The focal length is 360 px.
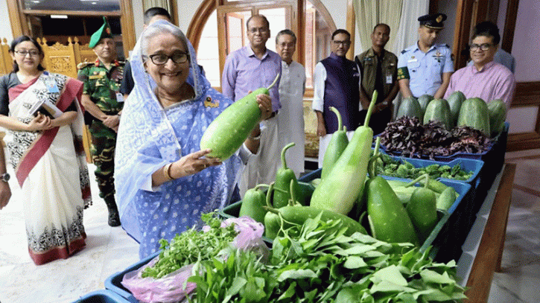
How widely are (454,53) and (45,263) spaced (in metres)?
5.14

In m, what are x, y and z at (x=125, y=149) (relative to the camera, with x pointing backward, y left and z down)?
(-1.53, 0.62, -0.01)

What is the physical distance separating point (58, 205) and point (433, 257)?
2.84 meters

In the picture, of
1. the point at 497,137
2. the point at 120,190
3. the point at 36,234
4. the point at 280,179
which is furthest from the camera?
the point at 36,234

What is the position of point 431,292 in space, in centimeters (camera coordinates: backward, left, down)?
(-66, -30, 26)

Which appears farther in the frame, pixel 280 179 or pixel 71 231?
pixel 71 231

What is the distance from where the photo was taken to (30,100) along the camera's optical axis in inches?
102

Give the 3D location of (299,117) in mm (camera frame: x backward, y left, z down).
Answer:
(-4582, -374, -442)

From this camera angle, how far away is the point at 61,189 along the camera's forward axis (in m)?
2.83

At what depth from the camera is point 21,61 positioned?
8.46 ft

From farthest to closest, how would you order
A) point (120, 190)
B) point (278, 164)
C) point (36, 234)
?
point (278, 164) > point (36, 234) > point (120, 190)

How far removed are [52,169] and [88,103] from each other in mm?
734

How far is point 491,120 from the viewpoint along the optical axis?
2.48 metres

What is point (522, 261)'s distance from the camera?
281 centimetres

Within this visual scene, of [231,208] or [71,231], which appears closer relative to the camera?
[231,208]

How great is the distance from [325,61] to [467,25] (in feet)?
6.87

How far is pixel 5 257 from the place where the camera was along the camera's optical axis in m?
3.05

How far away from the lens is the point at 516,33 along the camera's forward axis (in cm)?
555

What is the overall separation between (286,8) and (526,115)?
4.38 meters

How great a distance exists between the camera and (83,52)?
605 cm

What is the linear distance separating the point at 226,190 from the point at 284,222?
791 mm

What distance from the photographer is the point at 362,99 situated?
442 centimetres

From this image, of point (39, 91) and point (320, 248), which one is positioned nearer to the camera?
point (320, 248)
